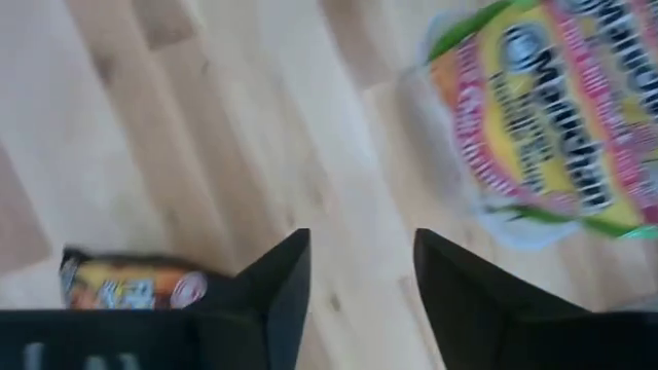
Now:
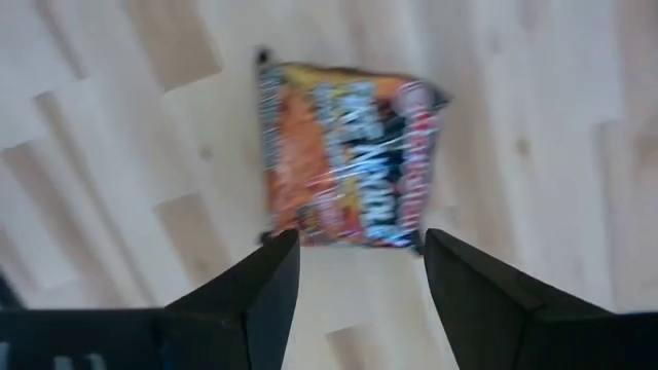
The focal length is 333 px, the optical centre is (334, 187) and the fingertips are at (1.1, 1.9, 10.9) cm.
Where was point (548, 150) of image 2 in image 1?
[360, 306]
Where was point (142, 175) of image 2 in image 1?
out of view
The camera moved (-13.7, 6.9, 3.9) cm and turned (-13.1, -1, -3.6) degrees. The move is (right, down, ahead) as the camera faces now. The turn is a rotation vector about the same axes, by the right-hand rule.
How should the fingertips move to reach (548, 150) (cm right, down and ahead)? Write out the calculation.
Match in image 1: (360, 306)
Lens distortion: small
With the camera's turn undone = (360, 306) rotated by (13.1, 1, 3.6) degrees = (360, 227)
Parallax in x = 360 − 548 = -188 px
Pixels from centre = 360 − 334 = 26 px
Depth = (focal length × move right − pixels from centre × move ahead) / parallax = (333 × (-13.7) − 26 × 3.9) / (-188) = (-4562.1 − 101.4) / (-188) = -4663.5 / (-188) = 24.8 cm
Right of the camera ≈ 16.2 cm
Down from the camera ≈ -2.8 cm
Offset = (right, down, depth) − fingertips = (16.2, -2.8, 24.8) − (1.1, 1.9, 10.9) = (15.1, -4.7, 13.9) cm
Between the fingers? no
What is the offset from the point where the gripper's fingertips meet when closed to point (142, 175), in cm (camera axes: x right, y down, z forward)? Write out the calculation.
Match in image 1: out of view, so can't triangulate
Depth ≈ 24.2 cm
Right of the camera = (x − centre x) × depth / focal length = (142 − 334) × 24.2 / 333 = -14.0 cm
Down from the camera = (y − centre y) × depth / focal length = (175 − 187) × 24.2 / 333 = -0.9 cm
Offset = (right, down, depth) − fingertips = (-14.0, -0.9, 24.2) − (1.1, 1.9, 10.9) = (-15.1, -2.8, 13.3) cm
Between the fingers? no
